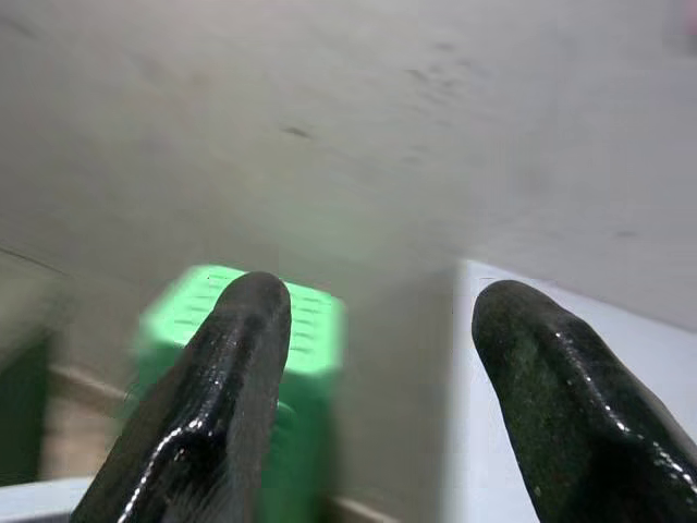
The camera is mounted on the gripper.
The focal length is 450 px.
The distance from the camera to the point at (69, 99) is 88.0 cm.
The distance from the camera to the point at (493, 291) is 10.0 cm.
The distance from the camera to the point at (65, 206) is 93.8 cm.
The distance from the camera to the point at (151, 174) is 88.5 cm.
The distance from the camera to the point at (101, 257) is 95.3 cm.
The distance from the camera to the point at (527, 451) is 7.7 cm.
